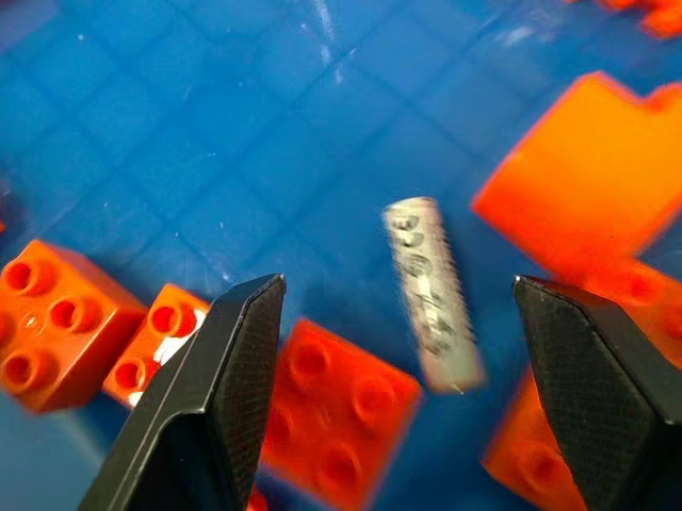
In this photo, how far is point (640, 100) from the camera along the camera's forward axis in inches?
4.86

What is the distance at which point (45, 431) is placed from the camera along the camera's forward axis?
0.370 feet

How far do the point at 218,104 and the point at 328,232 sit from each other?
0.060 meters

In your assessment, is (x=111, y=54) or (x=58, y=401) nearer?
(x=58, y=401)

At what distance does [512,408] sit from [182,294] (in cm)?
8.7

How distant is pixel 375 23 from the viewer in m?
0.144

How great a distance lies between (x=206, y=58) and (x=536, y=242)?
0.125 metres

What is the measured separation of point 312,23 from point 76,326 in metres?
0.122

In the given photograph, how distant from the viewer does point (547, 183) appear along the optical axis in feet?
0.326

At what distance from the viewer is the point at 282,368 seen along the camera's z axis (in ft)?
0.313

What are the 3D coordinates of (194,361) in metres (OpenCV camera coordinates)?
(-0.022, 0.017, 0.067)

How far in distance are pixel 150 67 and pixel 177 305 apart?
0.307 ft

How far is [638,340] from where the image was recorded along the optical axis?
68 mm

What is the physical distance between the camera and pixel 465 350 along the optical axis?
101mm

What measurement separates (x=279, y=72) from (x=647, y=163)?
0.364 ft

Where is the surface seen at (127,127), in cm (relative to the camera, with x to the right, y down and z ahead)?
(-7.1, -4.4, 14.3)

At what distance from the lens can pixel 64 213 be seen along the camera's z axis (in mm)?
135

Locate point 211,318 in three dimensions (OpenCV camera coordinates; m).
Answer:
(-0.023, 0.012, 0.076)

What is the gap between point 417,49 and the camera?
14.0 cm

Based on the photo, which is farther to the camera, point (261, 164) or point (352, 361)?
point (261, 164)
